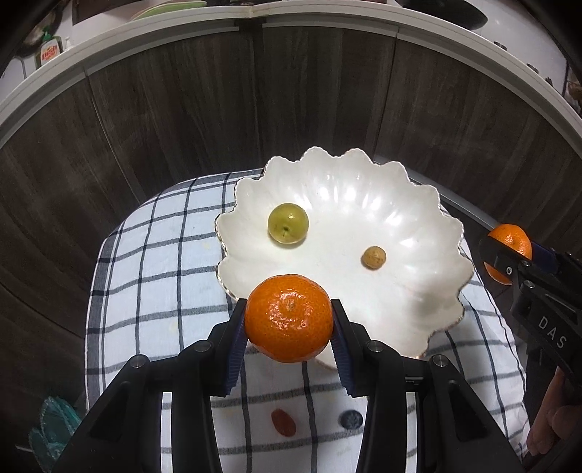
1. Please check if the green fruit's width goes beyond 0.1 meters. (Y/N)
N.
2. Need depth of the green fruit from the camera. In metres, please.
0.246 meters.
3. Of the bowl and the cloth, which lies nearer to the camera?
The cloth.
